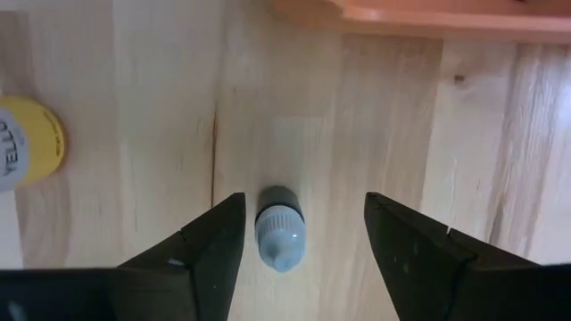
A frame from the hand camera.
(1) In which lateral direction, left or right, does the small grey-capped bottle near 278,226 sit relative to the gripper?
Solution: left
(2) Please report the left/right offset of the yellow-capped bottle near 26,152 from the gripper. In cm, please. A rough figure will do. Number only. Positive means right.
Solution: -10
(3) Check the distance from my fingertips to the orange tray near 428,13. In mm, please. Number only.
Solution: 71
